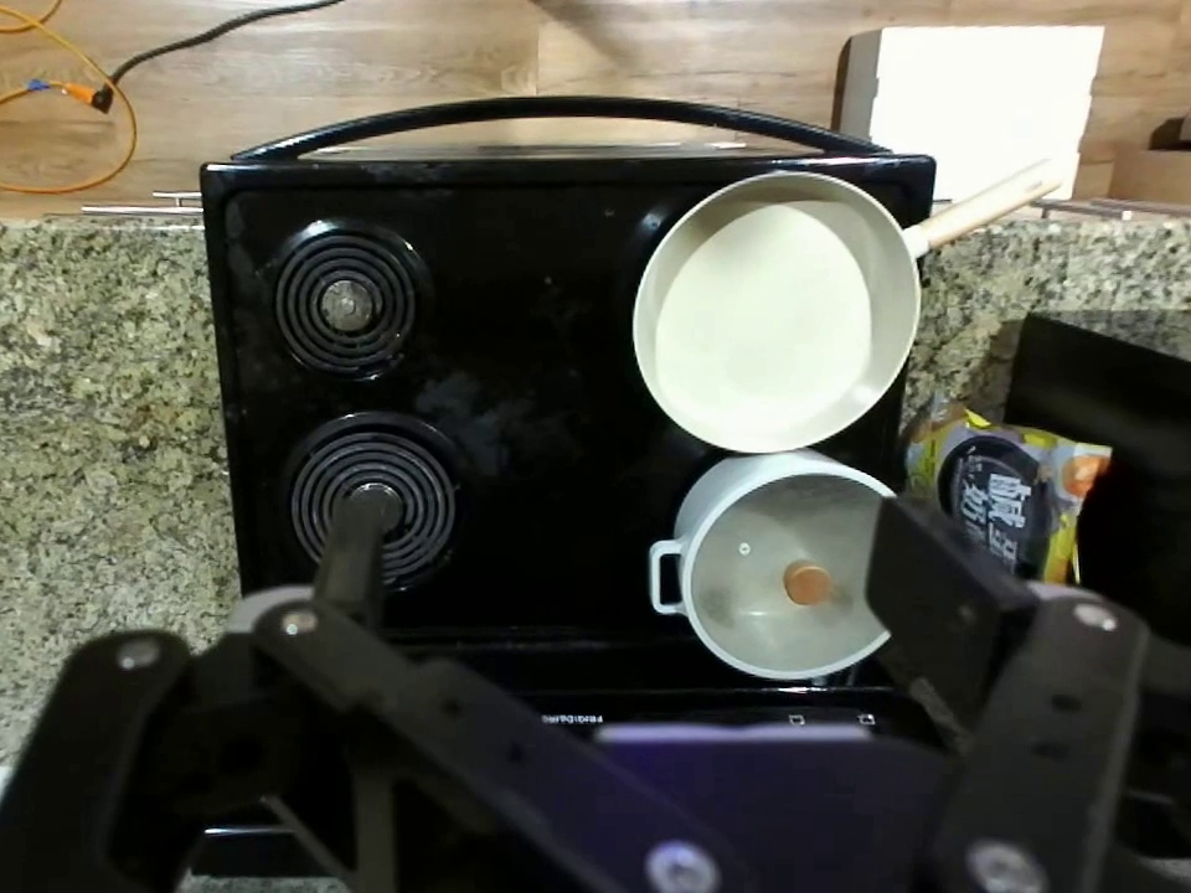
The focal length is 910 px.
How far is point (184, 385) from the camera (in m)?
1.045
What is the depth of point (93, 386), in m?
1.044
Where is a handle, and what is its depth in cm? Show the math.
Pixel: (1005, 196)
Edge pixels: (907, 244), (1058, 170)
Apparent size = √((1058 − 907)² + (244 − 170)²) = 168 px
True size ≈ 15.5 cm
Depth = focal length × true size ÷ apparent size = 910 × 15.5 ÷ 168 = 84.0 cm
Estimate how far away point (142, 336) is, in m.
1.026
